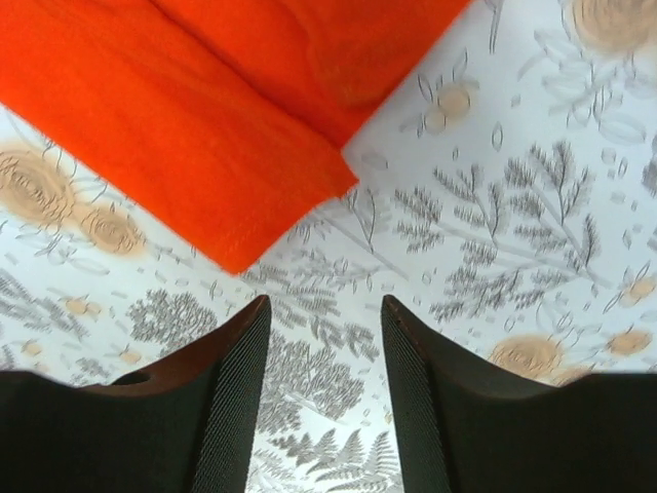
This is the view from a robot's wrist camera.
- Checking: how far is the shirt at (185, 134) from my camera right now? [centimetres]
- 17.1 centimetres
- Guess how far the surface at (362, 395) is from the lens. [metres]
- 0.265 metres
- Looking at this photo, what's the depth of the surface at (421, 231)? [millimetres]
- 193 millimetres
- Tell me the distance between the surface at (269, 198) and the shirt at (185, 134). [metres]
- 0.045 metres
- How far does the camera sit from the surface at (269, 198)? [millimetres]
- 182 millimetres
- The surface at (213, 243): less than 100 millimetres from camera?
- no
